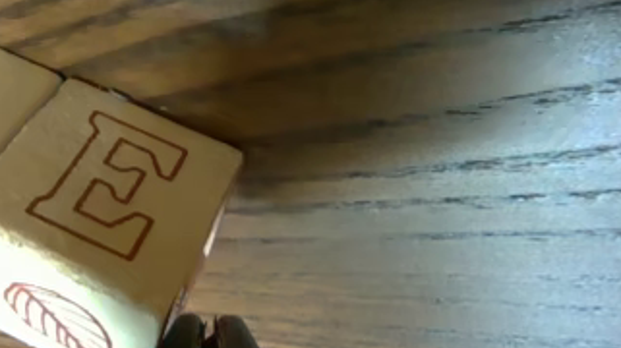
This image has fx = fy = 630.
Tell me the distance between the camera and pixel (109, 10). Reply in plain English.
The estimated depth of pixel (109, 10) from the camera is 8.4 centimetres.
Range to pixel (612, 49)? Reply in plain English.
The depth of pixel (612, 49) is 7.2 centimetres.
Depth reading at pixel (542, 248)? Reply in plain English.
The photo places pixel (542, 248) at a depth of 9.7 centimetres.
